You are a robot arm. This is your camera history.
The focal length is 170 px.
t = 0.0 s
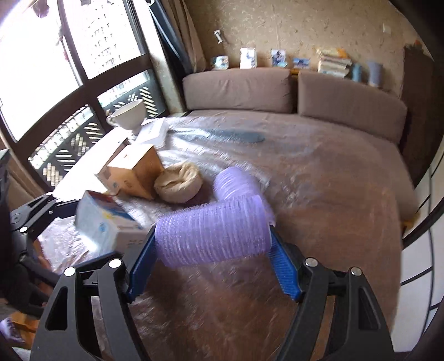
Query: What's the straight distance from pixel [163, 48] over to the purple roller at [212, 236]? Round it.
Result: ~63in
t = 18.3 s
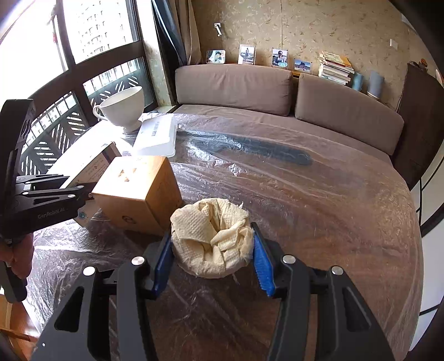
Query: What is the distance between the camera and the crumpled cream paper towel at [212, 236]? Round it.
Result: I'd say 4in.
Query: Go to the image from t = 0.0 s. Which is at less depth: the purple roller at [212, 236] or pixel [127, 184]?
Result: The purple roller at [212, 236], it seems.
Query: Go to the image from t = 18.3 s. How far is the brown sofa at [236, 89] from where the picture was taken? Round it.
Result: Depth: 43in.
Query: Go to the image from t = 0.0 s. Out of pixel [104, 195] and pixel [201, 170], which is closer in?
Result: Pixel [104, 195], I think.
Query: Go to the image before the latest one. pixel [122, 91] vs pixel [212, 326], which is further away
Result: Pixel [122, 91], by depth.
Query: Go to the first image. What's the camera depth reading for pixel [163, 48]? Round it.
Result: I'd estimate 41in.
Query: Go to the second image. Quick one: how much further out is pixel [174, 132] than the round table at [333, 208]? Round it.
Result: 3in, approximately.
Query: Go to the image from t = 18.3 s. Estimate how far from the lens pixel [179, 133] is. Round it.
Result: That's 10in.
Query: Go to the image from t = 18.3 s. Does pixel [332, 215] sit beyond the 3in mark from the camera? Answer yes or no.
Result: Yes
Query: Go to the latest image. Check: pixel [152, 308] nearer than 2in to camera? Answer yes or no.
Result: No
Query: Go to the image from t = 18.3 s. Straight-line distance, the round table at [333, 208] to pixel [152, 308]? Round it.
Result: 8in or so.
